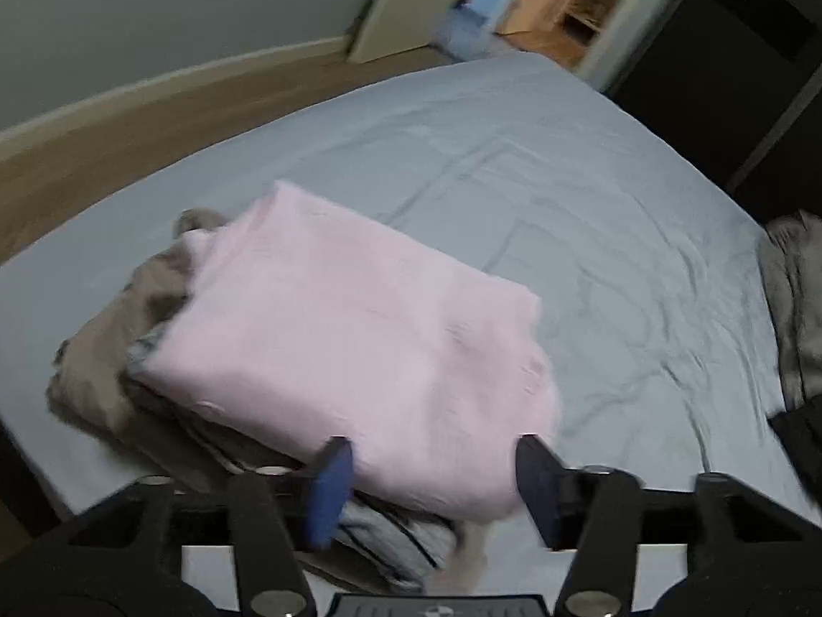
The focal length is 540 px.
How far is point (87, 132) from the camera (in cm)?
111.4
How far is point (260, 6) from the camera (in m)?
1.425
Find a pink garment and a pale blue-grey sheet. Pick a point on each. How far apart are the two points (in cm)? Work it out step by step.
Pink garment: pixel (320, 325), depth ≈ 32.2 cm
Pale blue-grey sheet: pixel (500, 163), depth ≈ 84.8 cm
Difference across the image ≈ 31.3 cm
Depth difference = 84.8 − 32.2 = 52.6 cm
Distance = √(difference across the image² + depth difference²) = √(31.3² + 52.6²) = 61.2 cm
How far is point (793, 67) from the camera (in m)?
1.898
